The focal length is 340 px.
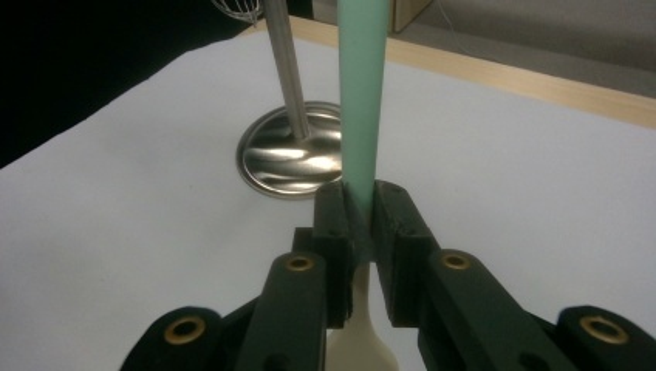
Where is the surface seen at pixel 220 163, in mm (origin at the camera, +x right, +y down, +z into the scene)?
(-113, -24, 357)

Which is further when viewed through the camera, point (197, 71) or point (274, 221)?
point (197, 71)

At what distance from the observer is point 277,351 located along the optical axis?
0.05 meters

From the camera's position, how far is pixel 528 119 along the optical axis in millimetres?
363

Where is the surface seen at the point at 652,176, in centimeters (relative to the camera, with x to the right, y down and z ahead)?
(29.5, -0.8, 30.4)

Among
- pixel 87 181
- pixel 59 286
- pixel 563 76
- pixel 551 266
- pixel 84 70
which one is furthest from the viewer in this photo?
pixel 563 76

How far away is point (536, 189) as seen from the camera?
1.004 feet

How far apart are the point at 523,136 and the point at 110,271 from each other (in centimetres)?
41.5

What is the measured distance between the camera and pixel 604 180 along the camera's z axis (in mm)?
306

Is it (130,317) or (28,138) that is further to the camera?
(28,138)

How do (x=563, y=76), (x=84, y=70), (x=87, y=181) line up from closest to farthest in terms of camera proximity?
(x=87, y=181) → (x=84, y=70) → (x=563, y=76)

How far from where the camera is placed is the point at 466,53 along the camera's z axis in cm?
164.3

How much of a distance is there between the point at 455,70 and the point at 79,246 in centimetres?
48.1

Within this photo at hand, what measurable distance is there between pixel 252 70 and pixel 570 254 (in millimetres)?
417

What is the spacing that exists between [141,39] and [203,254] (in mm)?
388

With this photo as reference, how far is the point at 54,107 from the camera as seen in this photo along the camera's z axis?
44.7 centimetres

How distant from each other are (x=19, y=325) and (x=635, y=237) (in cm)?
49.6

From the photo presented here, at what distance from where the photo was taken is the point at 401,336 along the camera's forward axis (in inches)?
9.25

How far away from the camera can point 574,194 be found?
0.982 ft

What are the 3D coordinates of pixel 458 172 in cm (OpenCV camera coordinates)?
(12.8, -1.3, 32.6)

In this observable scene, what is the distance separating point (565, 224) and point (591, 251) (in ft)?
0.09

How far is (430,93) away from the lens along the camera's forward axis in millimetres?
404
